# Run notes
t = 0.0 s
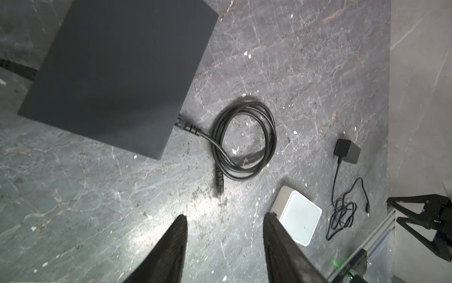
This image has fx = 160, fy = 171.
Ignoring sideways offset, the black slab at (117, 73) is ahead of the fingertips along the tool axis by 3.3 inches.
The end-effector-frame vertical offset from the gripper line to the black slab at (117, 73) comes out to 2.8 inches up.
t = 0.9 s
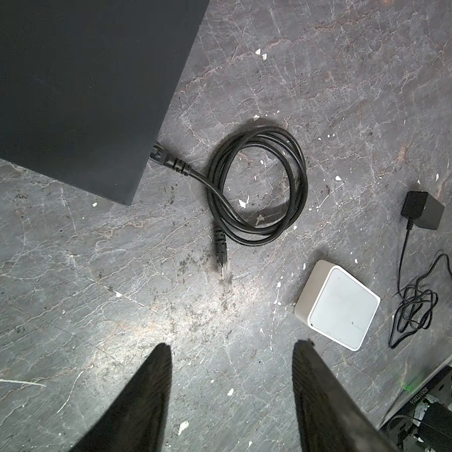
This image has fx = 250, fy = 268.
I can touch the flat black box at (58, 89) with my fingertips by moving 3.9 inches left, 3.2 inches up and 4.1 inches forward.
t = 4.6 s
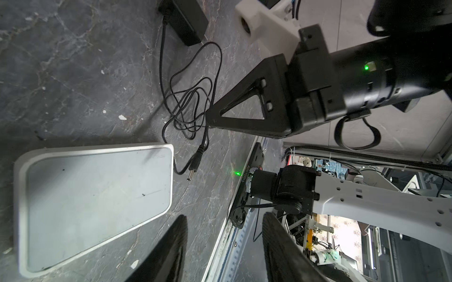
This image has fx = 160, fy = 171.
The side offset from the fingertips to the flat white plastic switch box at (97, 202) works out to 3.6 inches left.
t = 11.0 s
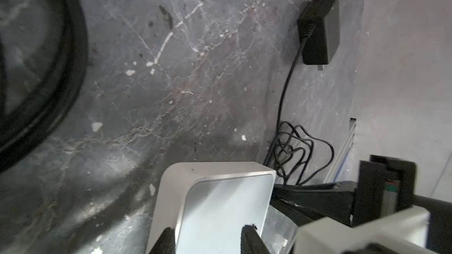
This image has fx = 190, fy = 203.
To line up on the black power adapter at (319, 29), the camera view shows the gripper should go up.
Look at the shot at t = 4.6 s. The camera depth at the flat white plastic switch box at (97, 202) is 4.6 inches.
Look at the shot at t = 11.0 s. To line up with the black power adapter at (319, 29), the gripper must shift right.
